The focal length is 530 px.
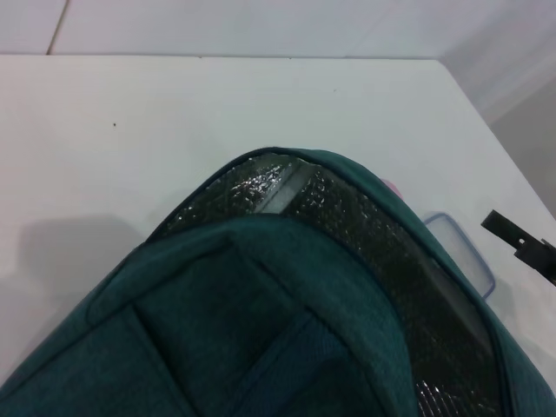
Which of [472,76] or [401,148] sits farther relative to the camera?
[472,76]

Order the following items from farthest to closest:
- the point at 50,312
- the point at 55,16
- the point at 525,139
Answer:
the point at 525,139
the point at 55,16
the point at 50,312

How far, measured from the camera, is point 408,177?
63.9 centimetres

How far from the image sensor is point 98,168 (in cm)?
38.8

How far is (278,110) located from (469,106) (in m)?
0.447

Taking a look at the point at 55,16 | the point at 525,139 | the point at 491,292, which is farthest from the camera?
the point at 525,139

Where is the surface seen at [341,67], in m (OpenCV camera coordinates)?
(0.089, -0.184, 0.679)

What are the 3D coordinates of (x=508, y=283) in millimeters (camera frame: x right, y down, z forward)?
(285, 88, 645)

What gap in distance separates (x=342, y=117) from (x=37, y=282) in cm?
40.5

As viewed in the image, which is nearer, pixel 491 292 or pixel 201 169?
pixel 201 169

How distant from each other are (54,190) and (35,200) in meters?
0.015

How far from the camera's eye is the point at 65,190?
0.363 m

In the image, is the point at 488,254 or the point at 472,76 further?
the point at 472,76

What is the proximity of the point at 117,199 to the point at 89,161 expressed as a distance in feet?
0.115

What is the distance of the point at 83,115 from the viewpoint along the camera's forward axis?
0.405 m

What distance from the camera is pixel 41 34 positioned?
15.64 inches

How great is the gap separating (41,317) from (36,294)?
0.047ft

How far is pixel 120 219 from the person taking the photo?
1.234 feet

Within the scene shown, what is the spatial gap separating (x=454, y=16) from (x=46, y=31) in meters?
0.544

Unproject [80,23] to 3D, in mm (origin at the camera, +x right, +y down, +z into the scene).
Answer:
(-146, -143, 406)

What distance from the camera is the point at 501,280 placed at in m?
0.639

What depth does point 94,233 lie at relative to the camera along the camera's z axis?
0.360 meters

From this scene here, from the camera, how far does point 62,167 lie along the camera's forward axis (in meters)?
0.371
